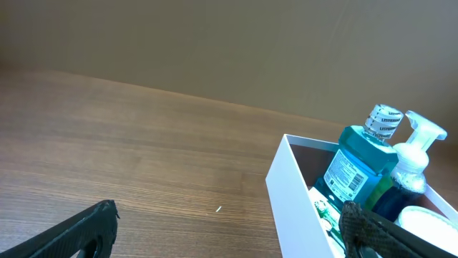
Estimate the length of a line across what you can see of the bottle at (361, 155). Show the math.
Real size ≈ 7.3 cm
Edge pixels: (339, 140), (388, 173)
Size in pixels = √((388 − 339)² + (173 − 140)²) = 59 px
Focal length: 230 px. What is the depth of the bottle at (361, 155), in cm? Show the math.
Distance from the camera = focal length × real size ÷ size in pixels = 230 × 7.3 ÷ 59 = 28.5 cm
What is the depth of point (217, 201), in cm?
32.7
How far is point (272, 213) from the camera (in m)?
0.330
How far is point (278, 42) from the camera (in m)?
0.555
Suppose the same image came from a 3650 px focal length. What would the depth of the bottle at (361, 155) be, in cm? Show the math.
Distance from the camera = focal length × real size ÷ size in pixels = 3650 × 7.3 ÷ 59 = 451.6 cm
